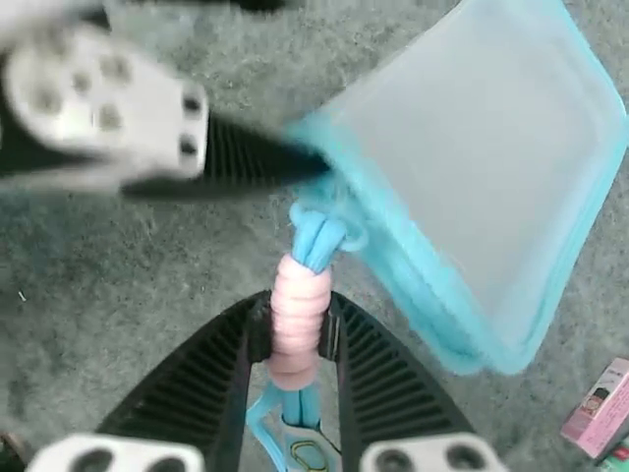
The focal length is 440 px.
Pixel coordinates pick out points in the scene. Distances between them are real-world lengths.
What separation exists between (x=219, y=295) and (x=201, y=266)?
1.8cm

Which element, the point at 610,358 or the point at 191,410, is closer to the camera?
the point at 191,410

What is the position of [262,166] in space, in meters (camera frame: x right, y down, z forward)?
(-0.020, -0.023, 0.148)

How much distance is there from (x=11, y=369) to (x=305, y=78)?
0.717 ft

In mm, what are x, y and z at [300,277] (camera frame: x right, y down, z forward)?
(-7, 11, 121)

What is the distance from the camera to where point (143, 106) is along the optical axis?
0.383ft

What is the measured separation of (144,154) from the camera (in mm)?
115

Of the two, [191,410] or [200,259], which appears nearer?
[191,410]

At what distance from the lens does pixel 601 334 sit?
272 mm

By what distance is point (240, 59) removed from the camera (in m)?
0.248

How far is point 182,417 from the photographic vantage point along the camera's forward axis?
84 mm

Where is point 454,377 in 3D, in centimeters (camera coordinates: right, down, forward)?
(7.5, 8.1, 25.7)

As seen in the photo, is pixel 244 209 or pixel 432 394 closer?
pixel 432 394

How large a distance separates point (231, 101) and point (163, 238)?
84 millimetres

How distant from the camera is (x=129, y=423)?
0.263 ft

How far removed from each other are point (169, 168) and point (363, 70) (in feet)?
0.559

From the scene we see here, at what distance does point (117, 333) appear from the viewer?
23.3 centimetres

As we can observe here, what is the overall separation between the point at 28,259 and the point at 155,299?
6.7 cm

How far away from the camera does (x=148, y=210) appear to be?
0.779 feet

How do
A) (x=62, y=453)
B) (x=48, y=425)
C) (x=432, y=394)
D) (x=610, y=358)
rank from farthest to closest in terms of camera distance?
(x=610, y=358) → (x=48, y=425) → (x=432, y=394) → (x=62, y=453)

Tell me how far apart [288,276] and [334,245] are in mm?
16

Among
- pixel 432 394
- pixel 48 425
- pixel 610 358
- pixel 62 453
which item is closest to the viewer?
pixel 62 453

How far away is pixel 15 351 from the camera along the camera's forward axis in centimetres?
22.6
